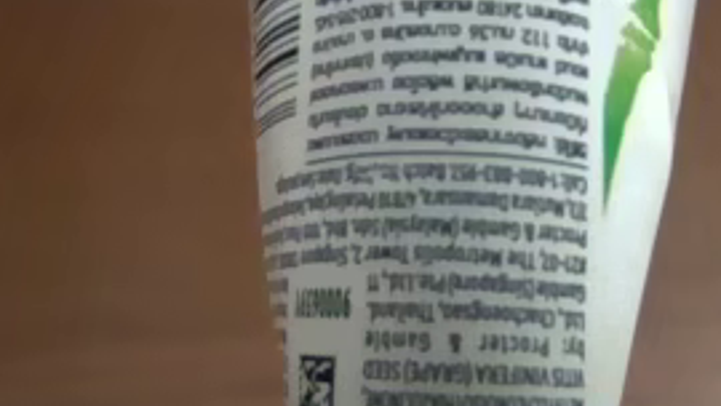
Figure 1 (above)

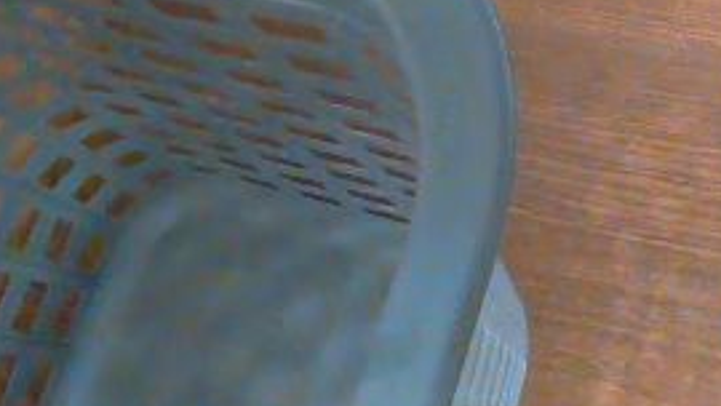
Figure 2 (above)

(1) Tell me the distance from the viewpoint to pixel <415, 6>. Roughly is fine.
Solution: The camera is 166mm from pixel <415, 6>.
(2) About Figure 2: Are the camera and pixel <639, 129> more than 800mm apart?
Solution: no
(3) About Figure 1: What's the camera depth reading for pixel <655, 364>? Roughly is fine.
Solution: Roughly 291mm.
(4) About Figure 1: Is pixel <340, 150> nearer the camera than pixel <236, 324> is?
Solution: yes
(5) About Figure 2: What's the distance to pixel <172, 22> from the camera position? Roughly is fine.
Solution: About 252mm from the camera.
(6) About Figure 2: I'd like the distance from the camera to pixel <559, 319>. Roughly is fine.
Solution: The depth is 424mm.
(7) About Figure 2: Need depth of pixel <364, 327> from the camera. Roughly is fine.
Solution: Somewhere near 419mm.
